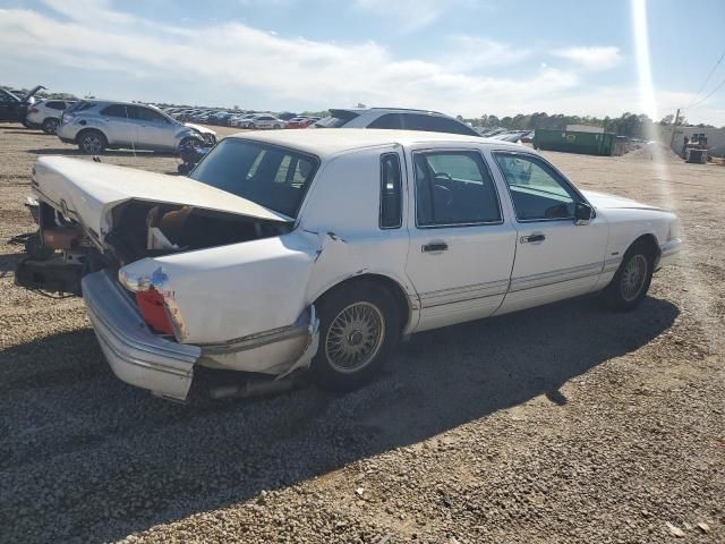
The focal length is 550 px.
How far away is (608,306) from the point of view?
214 inches

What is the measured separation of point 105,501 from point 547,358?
3282 mm

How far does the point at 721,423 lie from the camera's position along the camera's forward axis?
3.63 meters

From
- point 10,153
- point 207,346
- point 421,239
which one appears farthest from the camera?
point 10,153

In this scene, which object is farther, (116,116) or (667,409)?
(116,116)

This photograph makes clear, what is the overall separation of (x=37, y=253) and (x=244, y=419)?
2.16 m

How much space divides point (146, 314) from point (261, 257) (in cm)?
65

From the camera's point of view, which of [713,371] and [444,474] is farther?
[713,371]

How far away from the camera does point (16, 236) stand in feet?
21.4

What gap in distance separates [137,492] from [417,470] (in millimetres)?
1397

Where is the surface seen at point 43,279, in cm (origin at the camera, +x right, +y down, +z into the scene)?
(-230, 5, 396)

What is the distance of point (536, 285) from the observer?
4461 mm

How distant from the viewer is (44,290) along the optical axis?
448 cm

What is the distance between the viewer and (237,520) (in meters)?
2.49

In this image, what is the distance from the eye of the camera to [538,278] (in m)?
4.46

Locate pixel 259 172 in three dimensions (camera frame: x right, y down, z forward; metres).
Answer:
(-0.72, -0.69, 3.83)

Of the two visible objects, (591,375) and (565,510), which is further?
(591,375)

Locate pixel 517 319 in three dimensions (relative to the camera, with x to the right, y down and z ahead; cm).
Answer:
(146, 44, 518)

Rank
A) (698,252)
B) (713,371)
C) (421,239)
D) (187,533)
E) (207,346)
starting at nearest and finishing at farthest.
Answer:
1. (187,533)
2. (207,346)
3. (421,239)
4. (713,371)
5. (698,252)

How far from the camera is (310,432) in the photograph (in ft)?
10.5

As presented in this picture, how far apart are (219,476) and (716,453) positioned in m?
2.89

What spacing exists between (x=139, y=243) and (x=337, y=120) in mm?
7129

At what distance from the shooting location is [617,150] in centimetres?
4625
